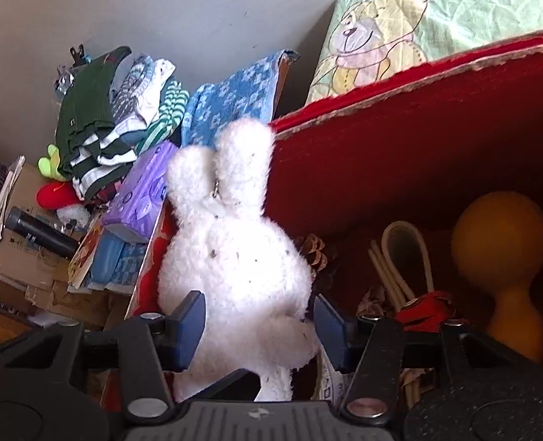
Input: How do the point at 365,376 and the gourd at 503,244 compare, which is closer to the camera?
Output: The point at 365,376
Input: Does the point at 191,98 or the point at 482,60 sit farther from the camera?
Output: The point at 191,98
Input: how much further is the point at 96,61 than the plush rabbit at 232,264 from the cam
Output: Roughly 442 millimetres
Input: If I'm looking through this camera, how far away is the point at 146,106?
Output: Roughly 603 millimetres
